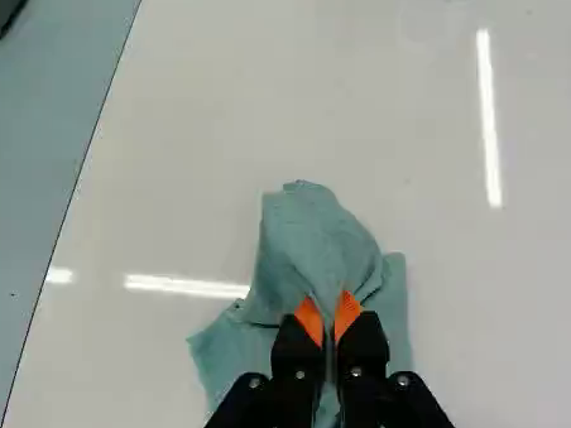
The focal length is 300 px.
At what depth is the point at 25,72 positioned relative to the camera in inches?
65.98

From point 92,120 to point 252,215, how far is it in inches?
57.39

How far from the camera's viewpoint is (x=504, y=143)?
30.0 cm

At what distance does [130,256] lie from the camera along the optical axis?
0.300 m

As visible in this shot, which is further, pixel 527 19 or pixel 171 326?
pixel 527 19

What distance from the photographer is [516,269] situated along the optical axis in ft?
0.800

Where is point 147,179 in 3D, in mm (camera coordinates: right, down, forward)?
(-138, -33, 335)

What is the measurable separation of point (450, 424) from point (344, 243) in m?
0.113

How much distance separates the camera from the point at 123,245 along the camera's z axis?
30.6 cm

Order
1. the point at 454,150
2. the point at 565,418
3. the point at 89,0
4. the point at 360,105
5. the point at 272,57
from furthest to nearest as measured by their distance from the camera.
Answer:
the point at 89,0 → the point at 272,57 → the point at 360,105 → the point at 454,150 → the point at 565,418

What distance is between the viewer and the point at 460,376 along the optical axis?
0.702 feet

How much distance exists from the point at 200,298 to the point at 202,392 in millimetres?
77

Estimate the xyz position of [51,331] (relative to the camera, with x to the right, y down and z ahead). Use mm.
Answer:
(-204, 104, 279)

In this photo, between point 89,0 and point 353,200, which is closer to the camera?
point 353,200

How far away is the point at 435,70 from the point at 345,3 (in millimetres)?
153

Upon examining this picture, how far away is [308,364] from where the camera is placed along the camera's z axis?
0.121 metres

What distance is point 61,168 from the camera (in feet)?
4.561

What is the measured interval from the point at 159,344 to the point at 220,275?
7.5 cm

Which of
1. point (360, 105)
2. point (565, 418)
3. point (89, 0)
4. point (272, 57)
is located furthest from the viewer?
point (89, 0)

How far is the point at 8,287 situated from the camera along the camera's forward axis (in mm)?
1193

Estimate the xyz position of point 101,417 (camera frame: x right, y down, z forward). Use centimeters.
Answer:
(-14.7, 16.3, 24.1)

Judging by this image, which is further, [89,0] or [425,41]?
[89,0]

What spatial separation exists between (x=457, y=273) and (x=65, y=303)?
1.169 ft
